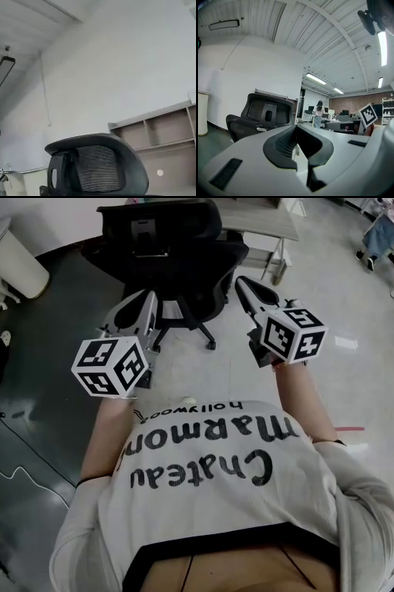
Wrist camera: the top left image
which farther the spot at pixel <47, 54> or the spot at pixel <145, 89> ... the spot at pixel <47, 54>
camera-to-spot at pixel <123, 87> distance ... 1.36 meters
straight-line distance the spot at pixel <99, 127> to the spot at pixel <58, 71> ... 1.07 meters
the spot at pixel <42, 49> to the spot at pixel <123, 87> straight line ... 1.69 meters
depth to the spot at pixel <58, 71> ... 1.99 meters
